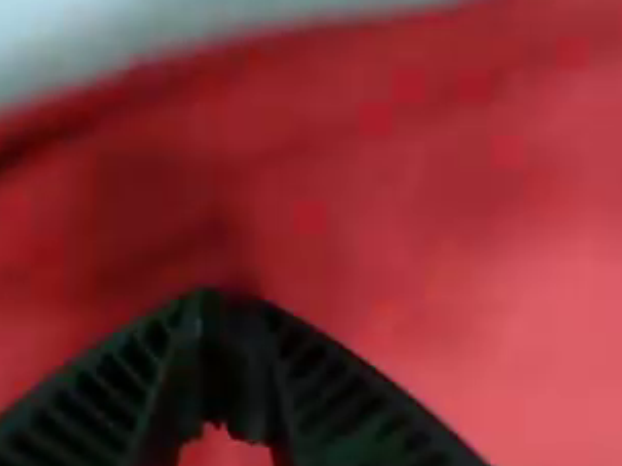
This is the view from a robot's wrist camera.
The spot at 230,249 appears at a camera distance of 146 mm.
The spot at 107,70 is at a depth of 144 mm.
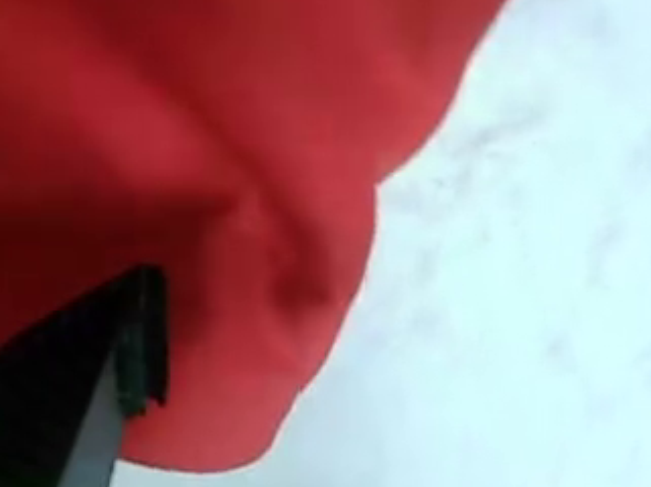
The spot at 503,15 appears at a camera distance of 141 mm.
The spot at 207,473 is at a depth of 201 mm.
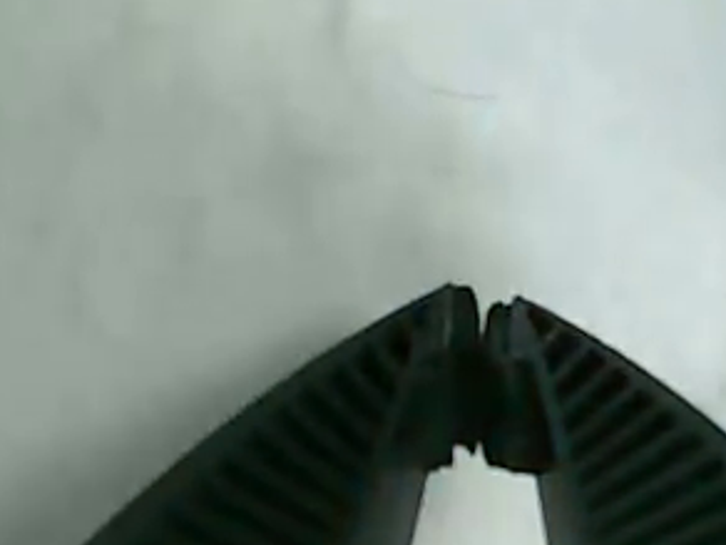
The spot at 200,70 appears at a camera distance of 137 mm.
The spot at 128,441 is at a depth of 139 mm.
